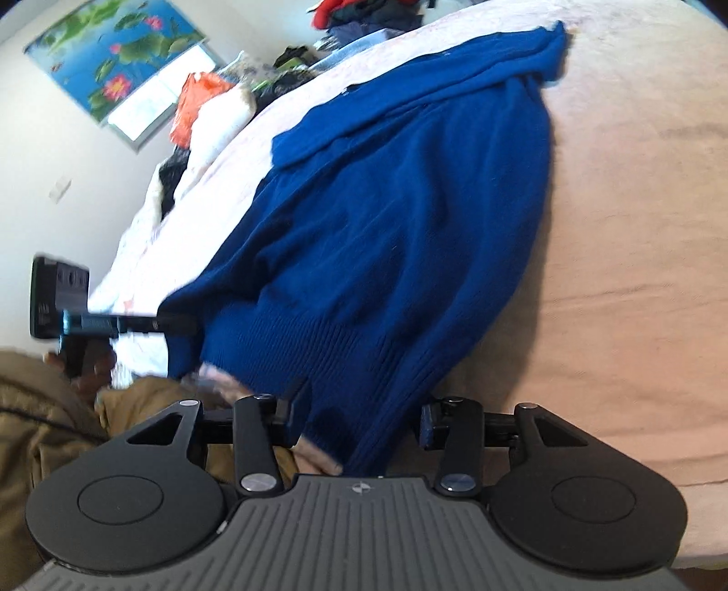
### Depth of the sweater near <409, 218> from the viewer?
Its depth is about 21.5cm.

### Could you estimate how far the point at <108, 267> is from the camera?
Looks like 182.9cm.

### Which is closer to the camera if you compare the orange bag near <199, 100> and the bed near <637, 272>?
That would be the bed.

### Order the point at <159, 157> and the point at <161, 291> by distance to the camera: which is closest?
Going with the point at <161, 291>.

### Checking: how far is the point at <555, 223> from my camera right now?
The point at <555, 223> sits about 16.3cm away.

### Compute the depth of the point at <511, 82> in camera coordinates.
Close to 24.6cm.

